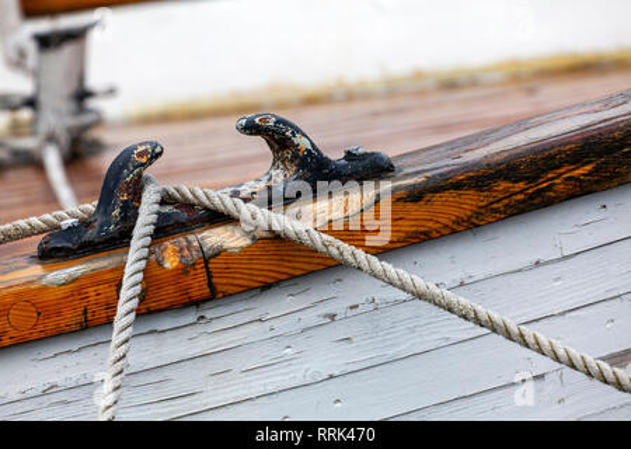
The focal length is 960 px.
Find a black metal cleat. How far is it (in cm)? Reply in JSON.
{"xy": [187, 218], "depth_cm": 79.3}
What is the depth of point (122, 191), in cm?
77.3
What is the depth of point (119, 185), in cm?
77.2
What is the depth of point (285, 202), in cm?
80.5
